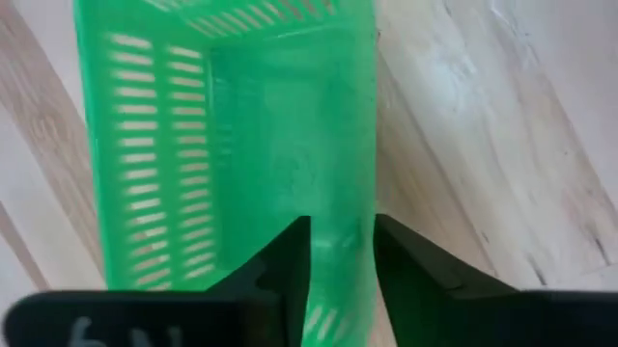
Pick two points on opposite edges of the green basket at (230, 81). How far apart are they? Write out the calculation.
Actual size: about 11.6 cm
Edge pixels: (95, 173), (374, 173)
Apparent size = 374 - 95 = 279 px
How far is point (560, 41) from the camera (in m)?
0.123
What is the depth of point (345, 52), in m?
0.137
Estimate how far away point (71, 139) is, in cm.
18.8
